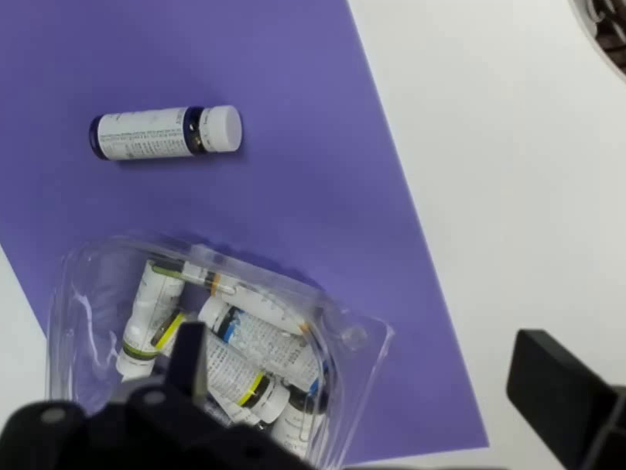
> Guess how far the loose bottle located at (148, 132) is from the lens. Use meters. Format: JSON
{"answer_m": 0.28}
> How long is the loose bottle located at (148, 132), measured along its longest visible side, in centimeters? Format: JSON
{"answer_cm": 8}
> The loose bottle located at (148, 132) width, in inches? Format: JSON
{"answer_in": 1}
